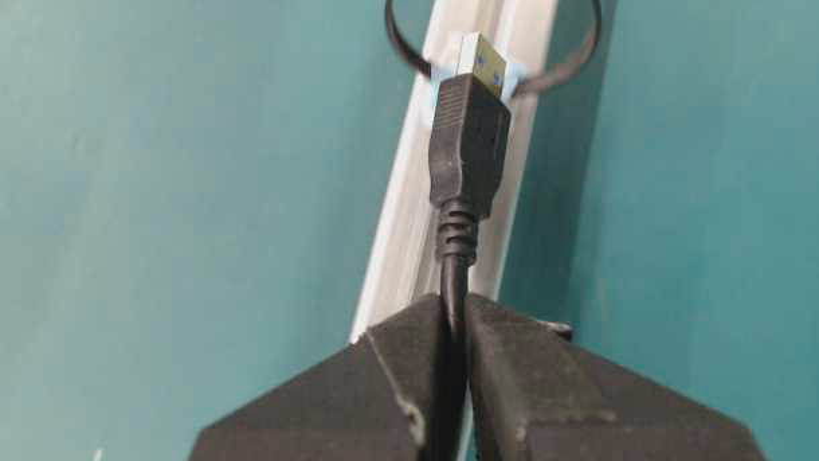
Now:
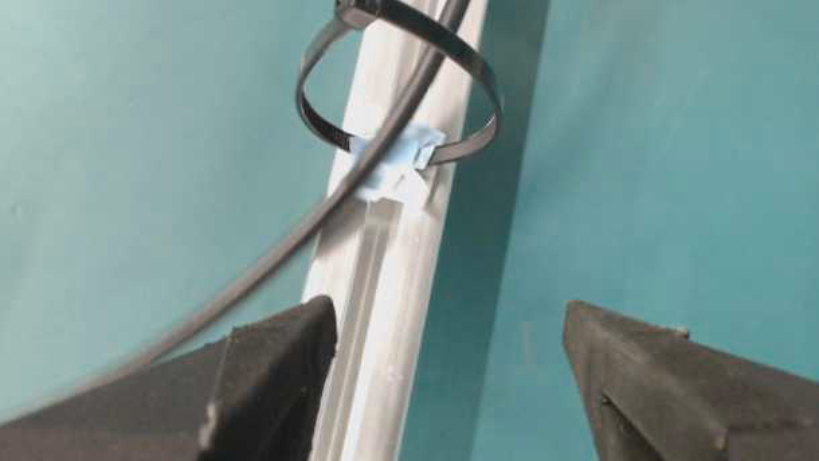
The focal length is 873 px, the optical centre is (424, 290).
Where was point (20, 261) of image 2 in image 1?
[73, 195]
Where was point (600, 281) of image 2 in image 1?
[680, 242]
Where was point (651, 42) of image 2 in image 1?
[732, 1]
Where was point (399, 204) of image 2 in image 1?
hidden
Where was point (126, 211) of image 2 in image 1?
[185, 149]
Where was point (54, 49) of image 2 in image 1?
out of view
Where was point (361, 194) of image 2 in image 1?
hidden
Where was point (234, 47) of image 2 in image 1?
out of view
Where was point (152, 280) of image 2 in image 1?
[210, 220]
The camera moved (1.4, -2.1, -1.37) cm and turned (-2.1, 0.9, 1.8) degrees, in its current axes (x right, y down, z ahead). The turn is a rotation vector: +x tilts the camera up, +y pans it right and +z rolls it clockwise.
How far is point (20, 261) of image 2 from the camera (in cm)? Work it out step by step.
Match in image 1: (73, 195)
Lens distortion: small
With the camera's turn undone = (73, 195) rotated by (2.1, -0.9, -1.8) degrees = (52, 173)
Shift in y = 173 − 261 = -88 px
Pixels from centre = 173 − 290 = -117 px
Depth = (focal length × move down − pixels from centre × move ahead) ÷ shift = (873 × (-2.1) − (-117) × (-1.37)) ÷ (-88) = (-1833.3 − 160.29) ÷ (-88) = -1993.59 ÷ (-88) = 22.7 cm
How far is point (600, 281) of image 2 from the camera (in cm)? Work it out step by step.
Match in image 1: (680, 242)
Lens distortion: small
With the camera's turn undone = (680, 242) rotated by (2.1, -0.9, -1.8) degrees = (664, 202)
Shift in y = 202 − 281 = -79 px
Pixels from centre = 202 − 290 = -88 px
Depth = (focal length × move down − pixels from centre × move ahead) ÷ shift = (873 × (-2.1) − (-88) × (-1.37)) ÷ (-79) = (-1833.3 − 120.56) ÷ (-79) = -1953.86 ÷ (-79) = 24.7 cm
